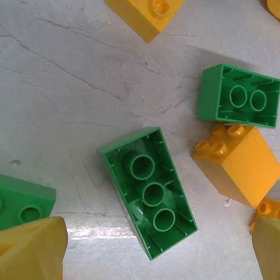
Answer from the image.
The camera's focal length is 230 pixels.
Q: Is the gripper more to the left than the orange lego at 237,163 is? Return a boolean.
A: true
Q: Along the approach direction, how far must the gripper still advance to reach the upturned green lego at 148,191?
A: 0.034 metres
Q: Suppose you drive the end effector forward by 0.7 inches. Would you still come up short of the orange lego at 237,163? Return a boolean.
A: true
